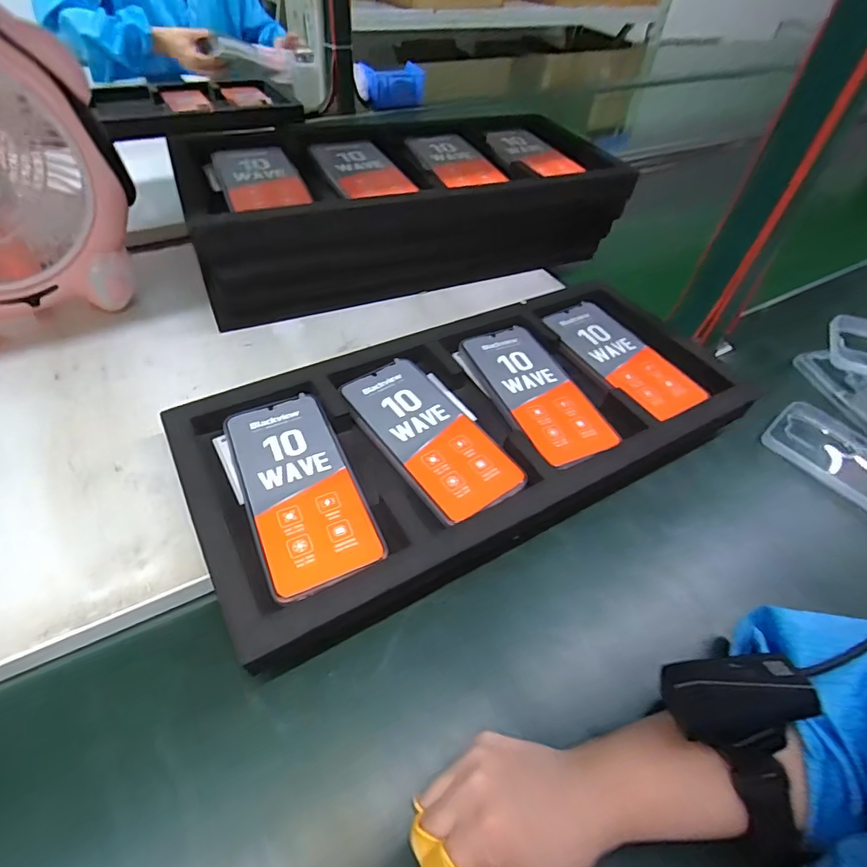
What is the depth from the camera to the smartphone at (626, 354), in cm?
48.7
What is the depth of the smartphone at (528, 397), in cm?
45.0
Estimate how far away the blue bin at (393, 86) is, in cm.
112.7
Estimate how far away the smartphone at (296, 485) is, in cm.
36.5
